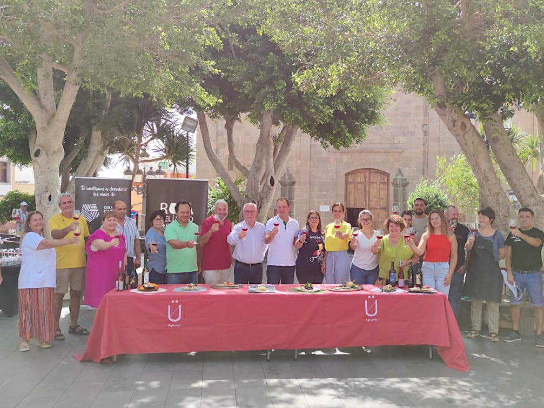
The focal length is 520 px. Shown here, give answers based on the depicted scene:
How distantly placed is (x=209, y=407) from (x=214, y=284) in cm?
224

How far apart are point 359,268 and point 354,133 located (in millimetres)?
9341

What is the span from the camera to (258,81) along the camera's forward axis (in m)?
13.0

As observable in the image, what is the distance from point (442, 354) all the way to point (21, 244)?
4794 mm

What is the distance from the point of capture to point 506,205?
8.08 meters

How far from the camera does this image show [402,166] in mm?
24123

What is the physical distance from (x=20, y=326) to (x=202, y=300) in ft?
7.25

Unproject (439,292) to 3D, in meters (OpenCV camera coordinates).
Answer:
(1.90, 1.00, 5.87)

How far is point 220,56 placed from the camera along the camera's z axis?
13.9m

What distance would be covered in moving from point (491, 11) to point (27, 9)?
21.5ft

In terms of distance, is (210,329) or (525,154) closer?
(210,329)

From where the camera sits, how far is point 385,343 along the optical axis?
561cm

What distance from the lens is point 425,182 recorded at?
21.2m

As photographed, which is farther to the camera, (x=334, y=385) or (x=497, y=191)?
(x=497, y=191)

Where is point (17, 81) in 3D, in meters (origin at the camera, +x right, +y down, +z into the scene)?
(-4.51, -2.17, 9.30)

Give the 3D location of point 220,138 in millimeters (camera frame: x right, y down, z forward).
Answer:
(-2375, -3053, 24175)

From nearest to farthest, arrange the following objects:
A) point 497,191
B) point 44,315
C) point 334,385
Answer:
1. point 334,385
2. point 44,315
3. point 497,191

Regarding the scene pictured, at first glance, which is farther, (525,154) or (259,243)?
(525,154)

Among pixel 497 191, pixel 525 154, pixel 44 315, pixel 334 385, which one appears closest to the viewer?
pixel 334 385

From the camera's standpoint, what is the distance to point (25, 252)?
19.2ft

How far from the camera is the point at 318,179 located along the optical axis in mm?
24441

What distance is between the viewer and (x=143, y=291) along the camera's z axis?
5.59 meters

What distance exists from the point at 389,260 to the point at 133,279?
3.14 m
